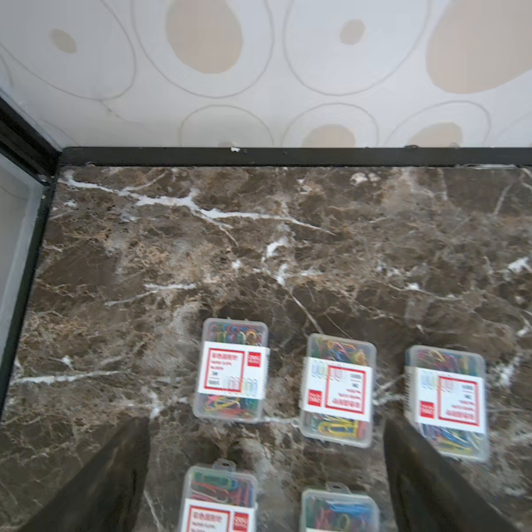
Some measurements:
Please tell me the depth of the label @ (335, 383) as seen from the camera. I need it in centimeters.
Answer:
22.0
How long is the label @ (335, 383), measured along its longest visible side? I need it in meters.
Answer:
0.050
